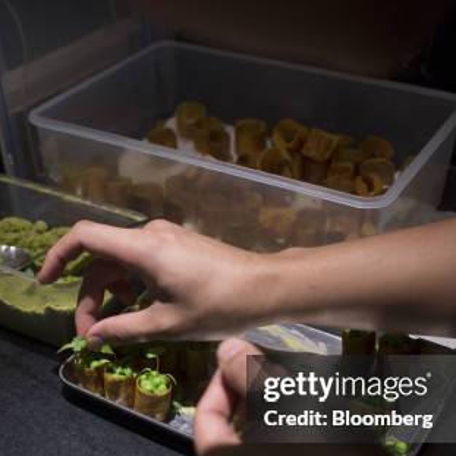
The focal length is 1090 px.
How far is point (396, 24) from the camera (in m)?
0.663
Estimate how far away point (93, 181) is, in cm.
86.1
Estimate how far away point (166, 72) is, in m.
0.979
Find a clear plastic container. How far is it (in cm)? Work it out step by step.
Location: (235, 188)
Endpoints: (32, 123), (449, 159)
Span in the image = √((449 − 32)² + (159 − 123)²) = 419 px
True span ≈ 33.2 cm
Distance = focal length × true span / span in the image = 1090 × 33.2 / 419 = 86.4 cm
